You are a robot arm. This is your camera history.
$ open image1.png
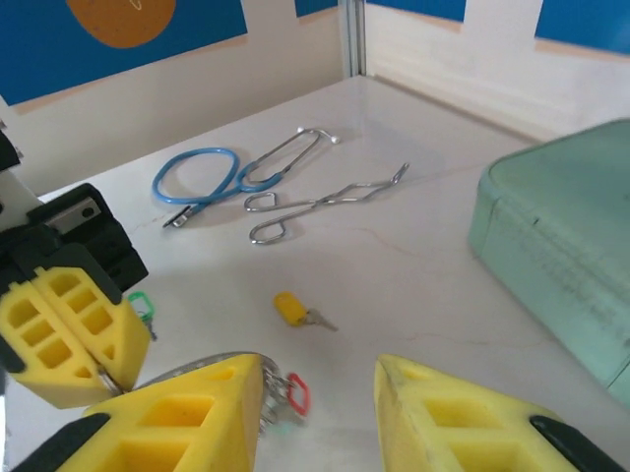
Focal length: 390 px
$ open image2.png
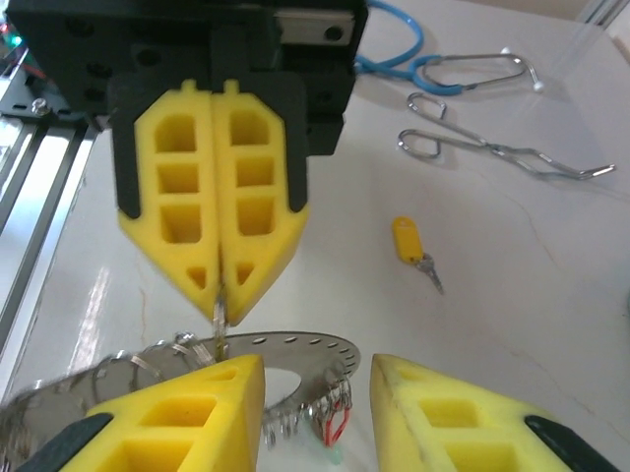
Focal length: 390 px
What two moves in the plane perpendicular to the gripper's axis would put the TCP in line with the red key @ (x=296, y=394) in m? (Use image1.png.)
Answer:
0.017 m to the left and 0.200 m down
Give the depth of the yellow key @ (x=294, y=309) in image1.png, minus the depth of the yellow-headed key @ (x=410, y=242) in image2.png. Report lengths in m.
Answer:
0.061 m
